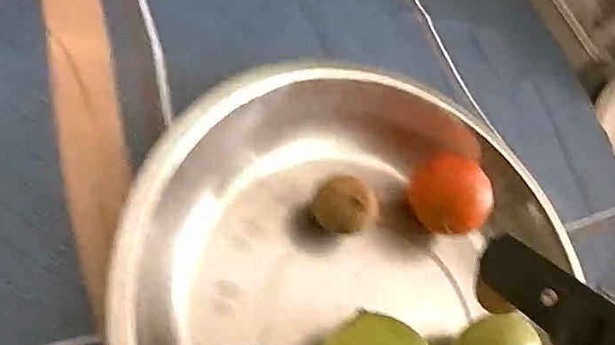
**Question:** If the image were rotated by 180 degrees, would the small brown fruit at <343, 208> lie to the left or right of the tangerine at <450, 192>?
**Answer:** right

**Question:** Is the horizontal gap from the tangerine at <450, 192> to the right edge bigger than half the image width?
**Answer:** no

